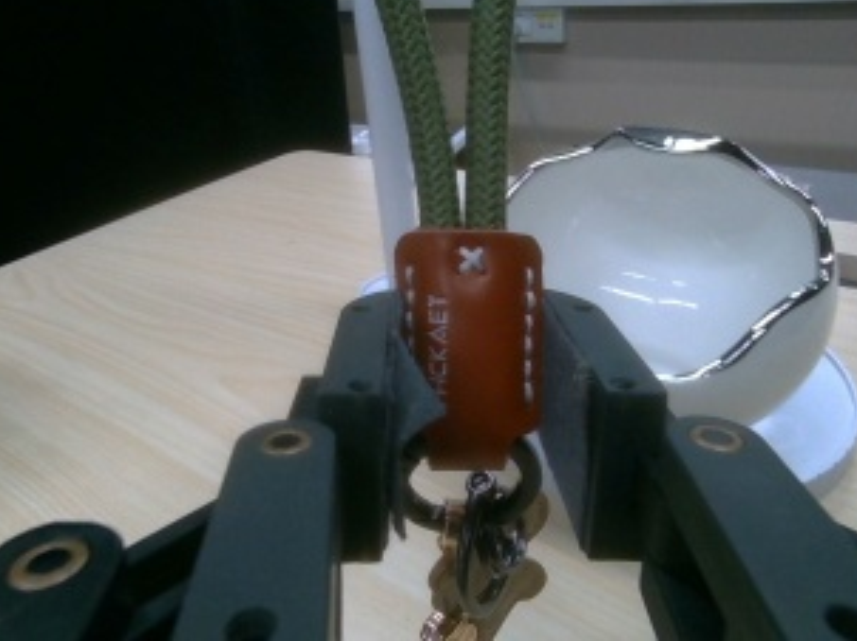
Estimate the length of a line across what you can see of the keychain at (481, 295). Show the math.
Actual span ≈ 1.8 cm
Edge pixels: (404, 301), (540, 291)
Apparent span = sqrt((540 - 404)^2 + (301 - 291)^2) = 136 px
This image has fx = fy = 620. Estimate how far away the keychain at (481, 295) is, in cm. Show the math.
Depth = focal length * actual span / apparent span = 620 * 1.8 / 136 = 8.2 cm
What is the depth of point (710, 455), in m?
0.066
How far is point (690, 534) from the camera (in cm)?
6.1
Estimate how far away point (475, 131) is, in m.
0.081
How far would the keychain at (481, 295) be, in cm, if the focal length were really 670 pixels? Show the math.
Depth = focal length * actual span / apparent span = 670 * 1.8 / 136 = 8.9 cm
